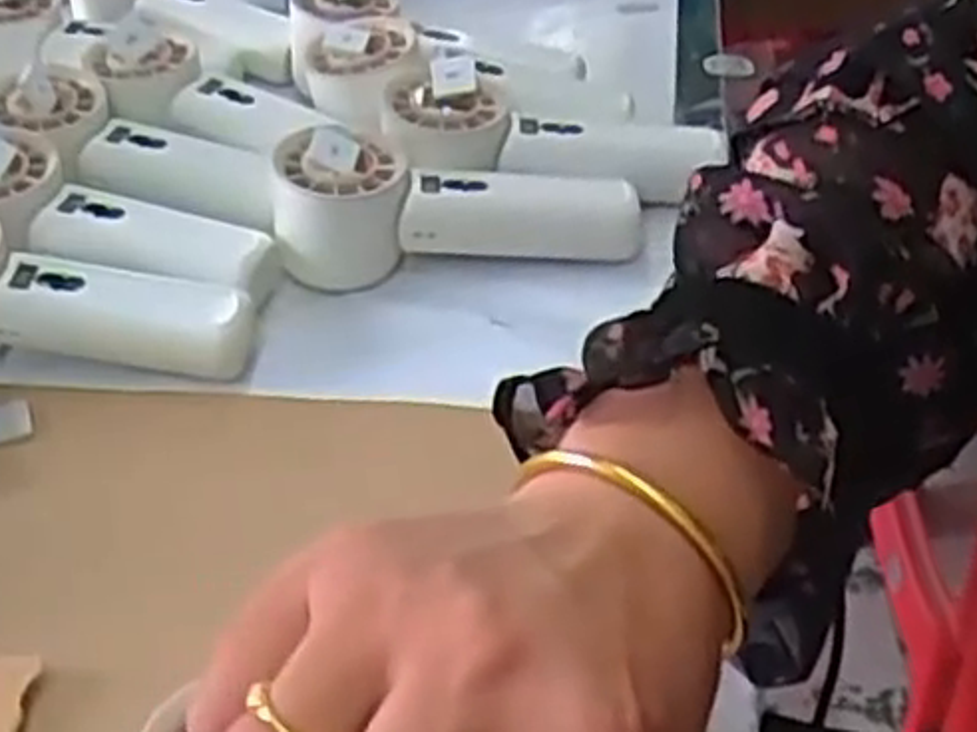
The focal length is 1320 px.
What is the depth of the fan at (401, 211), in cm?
57.9
